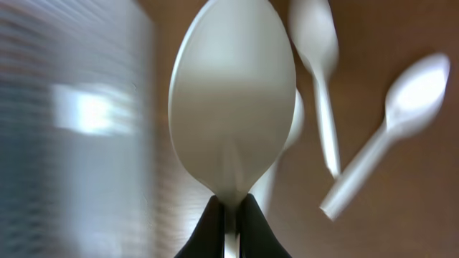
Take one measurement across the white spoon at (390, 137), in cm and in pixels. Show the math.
True size ≈ 16.4 cm
Opposite edges: (354, 196), (443, 54)
Size in pixels = √((443 - 354)² + (196 - 54)²) = 168 px
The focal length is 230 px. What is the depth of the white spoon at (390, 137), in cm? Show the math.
Distance = focal length · true size / size in pixels = 230 · 16.4 / 168 = 22.5 cm
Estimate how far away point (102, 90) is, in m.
0.258
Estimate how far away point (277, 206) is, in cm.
24.6
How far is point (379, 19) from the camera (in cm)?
22.9
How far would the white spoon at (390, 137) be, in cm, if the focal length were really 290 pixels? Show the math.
Distance = focal length · true size / size in pixels = 290 · 16.4 / 168 = 28.3 cm
